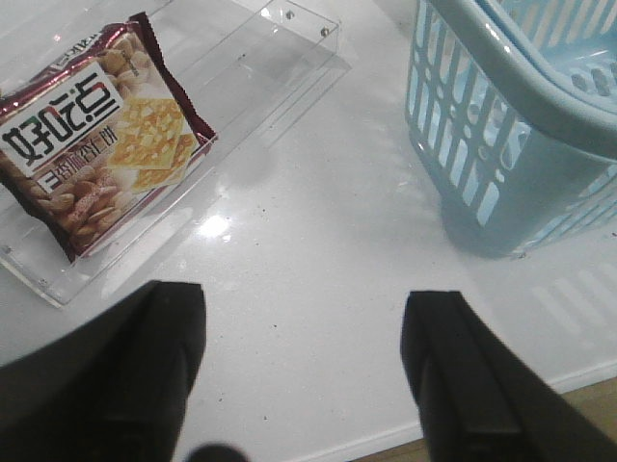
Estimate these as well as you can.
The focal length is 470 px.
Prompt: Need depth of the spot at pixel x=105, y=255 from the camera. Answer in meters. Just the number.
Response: 0.370

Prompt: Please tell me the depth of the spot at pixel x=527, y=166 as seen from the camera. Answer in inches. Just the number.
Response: 10.4

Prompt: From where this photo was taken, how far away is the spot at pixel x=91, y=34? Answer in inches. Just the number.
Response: 12.6

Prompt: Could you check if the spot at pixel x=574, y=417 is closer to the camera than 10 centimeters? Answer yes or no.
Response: Yes

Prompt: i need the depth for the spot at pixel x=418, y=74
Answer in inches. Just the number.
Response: 14.1

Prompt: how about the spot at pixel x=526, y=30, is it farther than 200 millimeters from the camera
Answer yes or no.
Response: Yes

